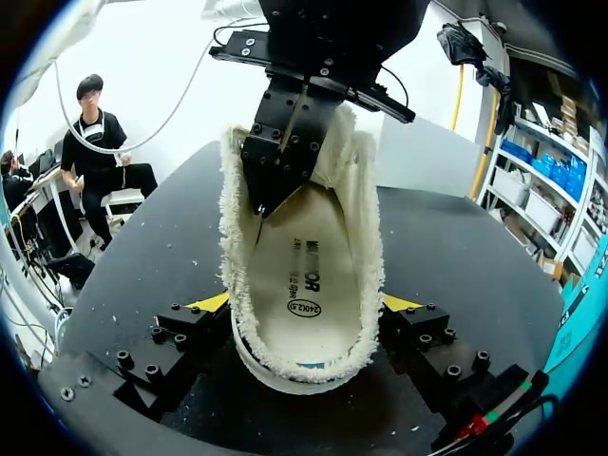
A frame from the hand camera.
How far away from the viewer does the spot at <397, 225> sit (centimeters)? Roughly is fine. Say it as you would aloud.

twenty-three centimetres

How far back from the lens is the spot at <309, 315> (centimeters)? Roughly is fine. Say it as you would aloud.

nine centimetres

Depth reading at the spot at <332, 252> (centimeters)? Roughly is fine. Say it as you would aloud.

fourteen centimetres

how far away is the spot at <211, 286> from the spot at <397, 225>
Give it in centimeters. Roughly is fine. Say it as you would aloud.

twenty-one centimetres

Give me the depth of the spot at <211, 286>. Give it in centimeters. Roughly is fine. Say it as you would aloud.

thirteen centimetres

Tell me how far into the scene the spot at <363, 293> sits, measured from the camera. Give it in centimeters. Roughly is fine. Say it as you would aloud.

nine centimetres

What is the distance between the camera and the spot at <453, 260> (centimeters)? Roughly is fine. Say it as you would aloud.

eighteen centimetres

